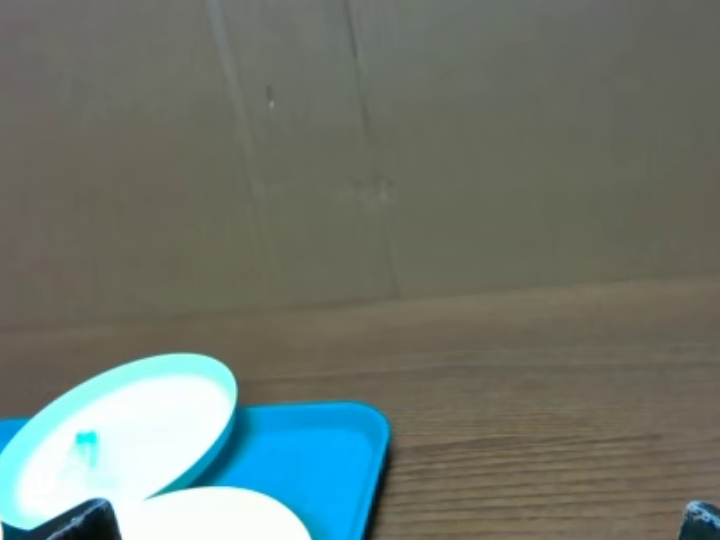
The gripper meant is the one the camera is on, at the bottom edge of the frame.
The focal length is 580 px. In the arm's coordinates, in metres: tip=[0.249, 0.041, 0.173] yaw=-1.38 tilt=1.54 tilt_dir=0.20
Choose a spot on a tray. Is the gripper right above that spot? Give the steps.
Tray: pixel (347, 446)
Going straight down, the gripper lands: below the image
Gap right in the image ≈ -0.071 m
Gap up in the image ≈ 0.269 m
Image right, in the arm's axes = (cos(yaw), sin(yaw)) = (cos(-1.38), sin(-1.38)) = (0.190, -0.982)
Image up, in the arm's axes = (-sin(yaw), cos(yaw)) = (0.982, 0.190)
Move = gap right × image right + gap up × image up = -0.071 × (0.190, -0.982) + 0.269 × (0.982, 0.190) = (0.251, 0.121) m
New position = tip + move = (0.249, 0.041) + (0.251, 0.121) = (0.500, 0.162) m
Length of the move = √(0.251² + 0.121²) = 0.279 m
Lined up (within 0.02 m)? 0.279 ≥ 0.02, so no
